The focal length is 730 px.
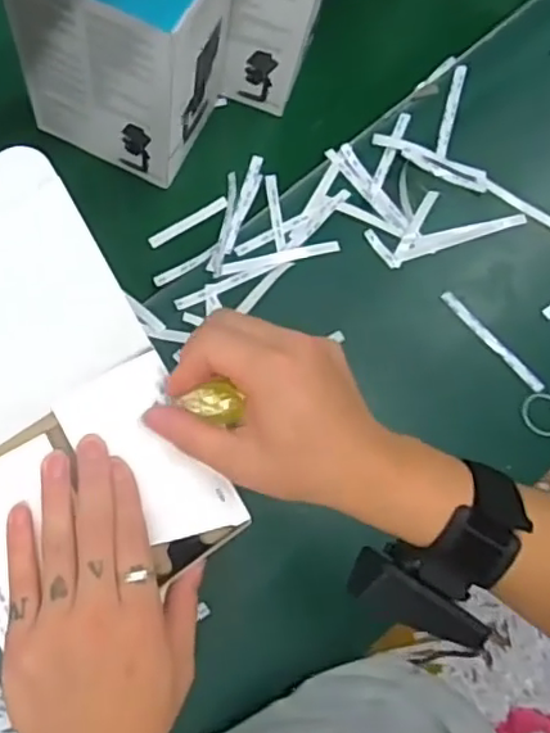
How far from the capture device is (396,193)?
28.77 inches

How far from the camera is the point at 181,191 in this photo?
710 mm

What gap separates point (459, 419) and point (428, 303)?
0.362ft

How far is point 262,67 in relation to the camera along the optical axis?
676mm

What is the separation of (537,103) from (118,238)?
458mm

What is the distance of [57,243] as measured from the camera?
15.11 inches

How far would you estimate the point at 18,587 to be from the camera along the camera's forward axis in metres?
0.368

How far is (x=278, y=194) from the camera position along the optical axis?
713mm

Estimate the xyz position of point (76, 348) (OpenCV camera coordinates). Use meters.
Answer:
(-0.114, -0.011, 0.404)

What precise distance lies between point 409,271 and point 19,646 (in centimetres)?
49.5

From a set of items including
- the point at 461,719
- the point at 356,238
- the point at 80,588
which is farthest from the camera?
the point at 356,238

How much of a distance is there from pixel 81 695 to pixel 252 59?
55.6cm

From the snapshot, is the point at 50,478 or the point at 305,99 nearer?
the point at 50,478

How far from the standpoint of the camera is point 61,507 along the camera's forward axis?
381 mm

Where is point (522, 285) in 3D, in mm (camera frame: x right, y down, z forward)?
(233, -82, 738)

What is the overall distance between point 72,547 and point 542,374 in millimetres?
492

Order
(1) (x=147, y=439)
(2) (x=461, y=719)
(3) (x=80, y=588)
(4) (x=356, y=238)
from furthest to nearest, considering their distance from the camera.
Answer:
1. (4) (x=356, y=238)
2. (2) (x=461, y=719)
3. (1) (x=147, y=439)
4. (3) (x=80, y=588)

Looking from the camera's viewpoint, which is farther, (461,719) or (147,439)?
(461,719)

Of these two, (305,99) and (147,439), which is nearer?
(147,439)

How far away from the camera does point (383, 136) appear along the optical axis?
0.738 metres

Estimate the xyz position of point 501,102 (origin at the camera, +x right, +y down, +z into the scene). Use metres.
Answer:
(0.230, -0.277, 0.772)

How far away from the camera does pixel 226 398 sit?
1.346 ft

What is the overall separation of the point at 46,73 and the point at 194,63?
0.135 metres
